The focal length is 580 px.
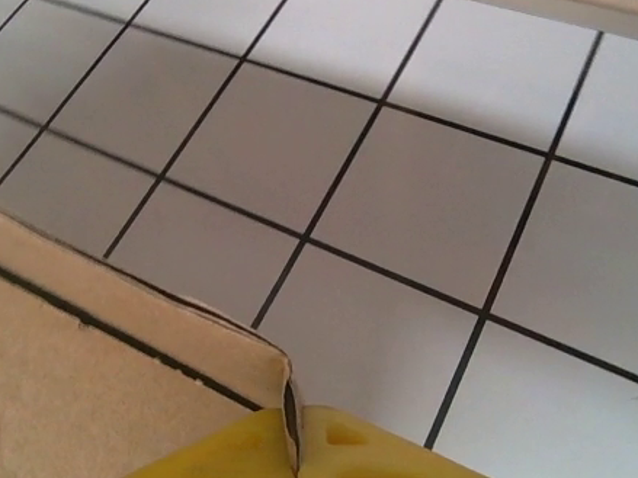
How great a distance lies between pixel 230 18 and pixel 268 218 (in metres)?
0.164

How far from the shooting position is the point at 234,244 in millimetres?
316

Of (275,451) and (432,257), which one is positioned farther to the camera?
(432,257)

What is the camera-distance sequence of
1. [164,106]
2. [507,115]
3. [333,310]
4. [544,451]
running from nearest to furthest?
[544,451], [333,310], [507,115], [164,106]

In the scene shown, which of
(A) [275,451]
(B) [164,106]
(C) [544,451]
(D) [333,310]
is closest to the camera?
(A) [275,451]

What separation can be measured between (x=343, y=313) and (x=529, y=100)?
16.6 centimetres

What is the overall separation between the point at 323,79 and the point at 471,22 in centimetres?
10.1

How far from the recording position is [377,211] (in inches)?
12.45

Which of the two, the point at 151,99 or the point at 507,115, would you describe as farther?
the point at 151,99

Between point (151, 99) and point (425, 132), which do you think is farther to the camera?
point (151, 99)

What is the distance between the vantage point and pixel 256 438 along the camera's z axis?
0.080m

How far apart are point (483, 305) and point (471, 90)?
0.439 feet

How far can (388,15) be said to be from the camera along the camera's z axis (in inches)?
14.93

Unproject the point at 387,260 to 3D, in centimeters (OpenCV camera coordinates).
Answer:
(3.5, 1.1, 30.3)

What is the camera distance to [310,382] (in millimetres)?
280

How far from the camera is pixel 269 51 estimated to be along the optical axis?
1.239ft

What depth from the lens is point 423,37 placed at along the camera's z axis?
1.207 ft

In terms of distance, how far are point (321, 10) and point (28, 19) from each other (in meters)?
0.228

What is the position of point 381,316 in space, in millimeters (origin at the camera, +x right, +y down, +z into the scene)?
(31, 38, 290)

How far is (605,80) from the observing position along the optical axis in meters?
0.338

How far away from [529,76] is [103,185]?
264mm

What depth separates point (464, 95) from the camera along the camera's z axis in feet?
1.129

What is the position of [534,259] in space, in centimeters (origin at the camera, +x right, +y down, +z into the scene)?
(10.8, 1.0, 29.5)
